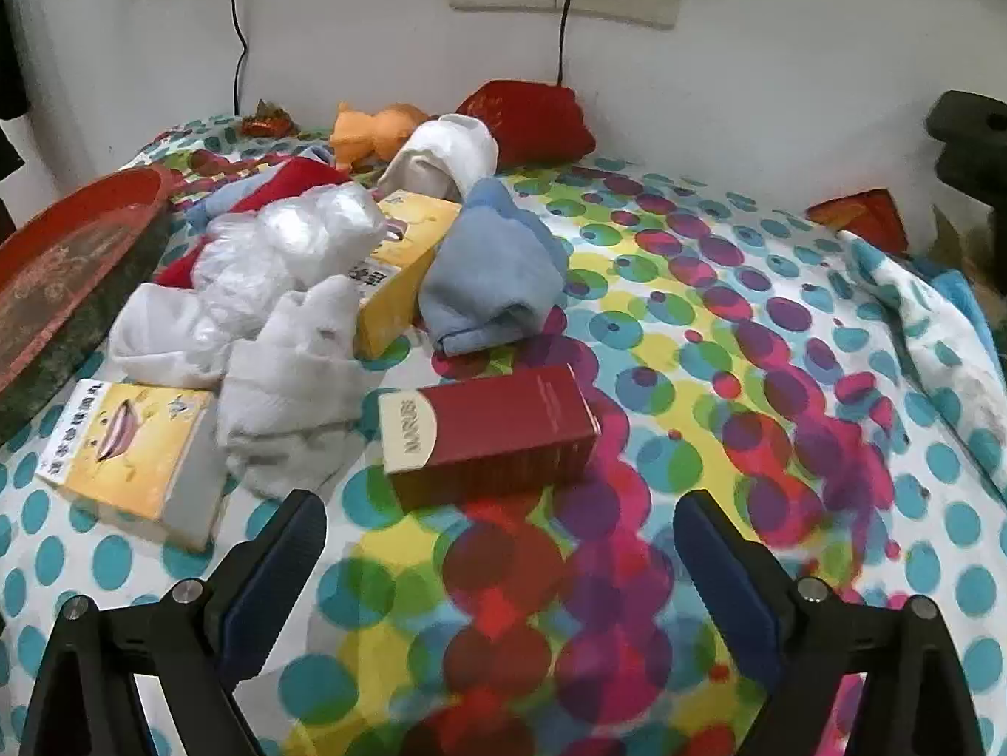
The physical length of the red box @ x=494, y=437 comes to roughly 0.06 m.
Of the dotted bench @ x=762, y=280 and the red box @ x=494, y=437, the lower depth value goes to the red box.
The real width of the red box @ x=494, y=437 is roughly 0.04 m.
